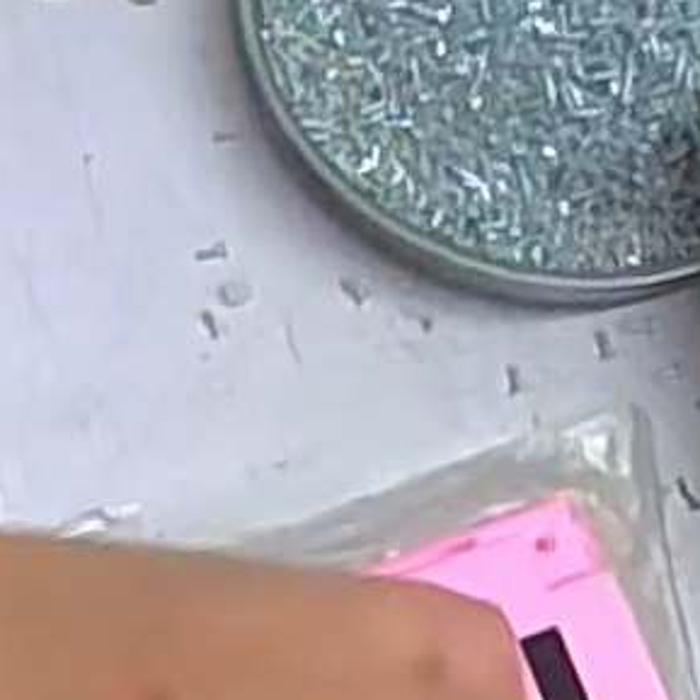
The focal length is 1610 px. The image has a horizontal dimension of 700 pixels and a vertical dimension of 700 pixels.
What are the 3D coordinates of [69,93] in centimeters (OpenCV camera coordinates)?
(-6.2, -5.7, 35.5)

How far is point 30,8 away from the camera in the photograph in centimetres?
36.2

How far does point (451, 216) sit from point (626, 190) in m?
0.037

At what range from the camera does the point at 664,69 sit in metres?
0.352

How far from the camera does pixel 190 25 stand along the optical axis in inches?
14.15

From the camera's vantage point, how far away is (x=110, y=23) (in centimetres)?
36.1

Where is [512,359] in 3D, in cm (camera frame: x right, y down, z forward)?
(3.4, 0.2, 33.9)

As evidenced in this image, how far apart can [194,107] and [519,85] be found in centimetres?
7.1

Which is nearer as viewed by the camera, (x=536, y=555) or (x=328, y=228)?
(x=536, y=555)

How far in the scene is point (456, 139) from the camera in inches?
13.66

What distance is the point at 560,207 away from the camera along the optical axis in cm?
34.3

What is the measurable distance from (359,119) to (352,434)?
6.8 cm

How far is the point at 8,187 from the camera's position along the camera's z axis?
34.8cm

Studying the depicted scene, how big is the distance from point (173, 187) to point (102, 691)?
0.178 metres

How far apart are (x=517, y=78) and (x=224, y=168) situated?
6.7 cm

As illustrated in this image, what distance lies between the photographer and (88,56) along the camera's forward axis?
14.12 inches

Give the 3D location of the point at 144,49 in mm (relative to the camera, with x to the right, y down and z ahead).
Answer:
(-46, -67, 359)

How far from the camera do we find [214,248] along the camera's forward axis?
13.55 inches

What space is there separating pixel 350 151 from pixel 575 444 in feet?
0.278
